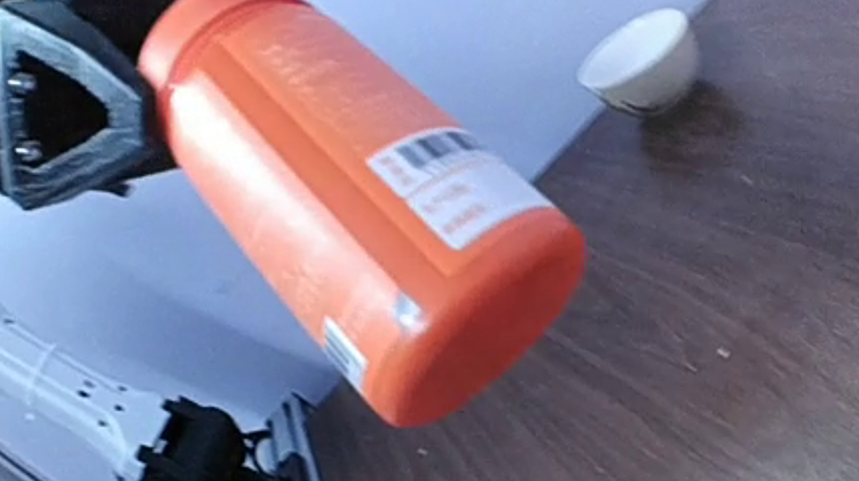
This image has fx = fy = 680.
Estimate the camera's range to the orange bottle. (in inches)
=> 4.5 inches
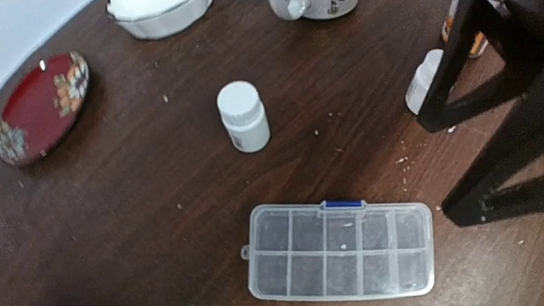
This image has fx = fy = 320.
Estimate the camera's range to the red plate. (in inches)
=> 12.3 inches
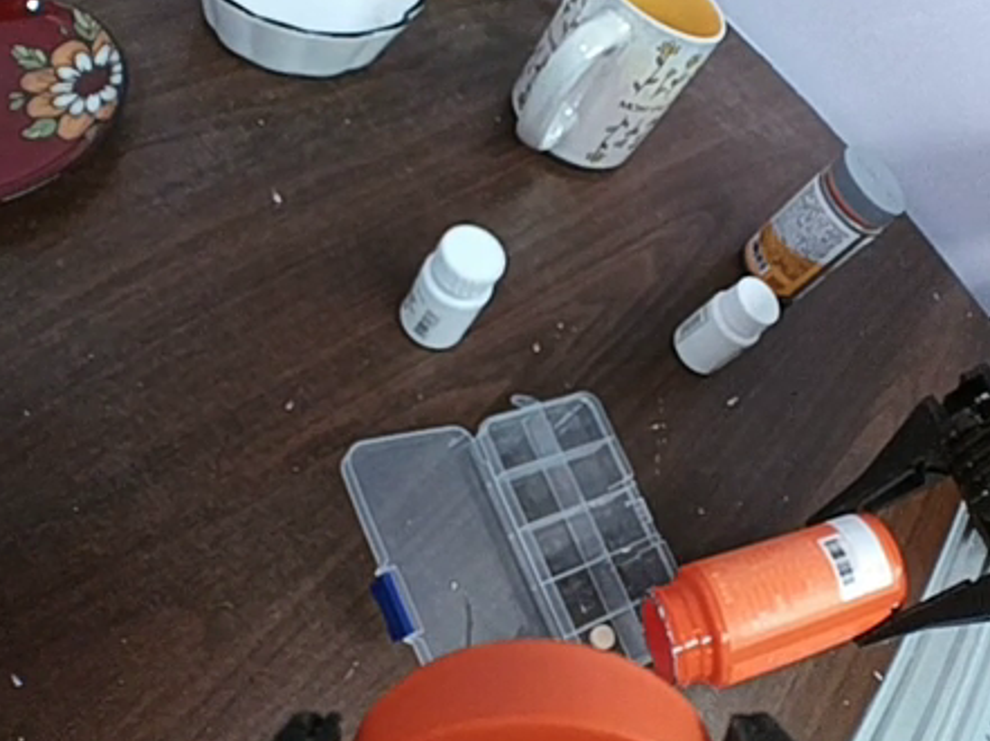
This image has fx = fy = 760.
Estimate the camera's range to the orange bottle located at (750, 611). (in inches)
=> 10.4 inches
